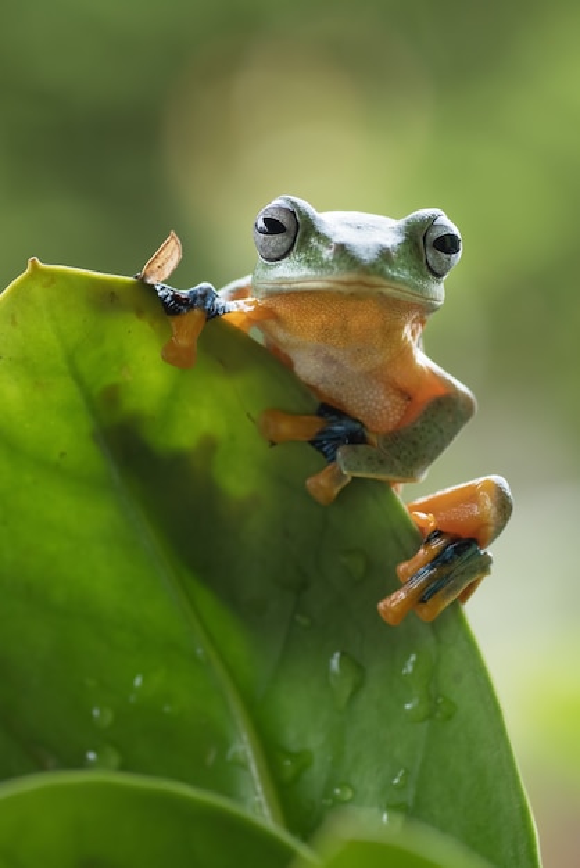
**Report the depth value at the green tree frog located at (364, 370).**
approx. 0.206 m

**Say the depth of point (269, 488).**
approx. 0.167 m

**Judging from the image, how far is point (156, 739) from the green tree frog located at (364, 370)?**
approx. 0.062 m

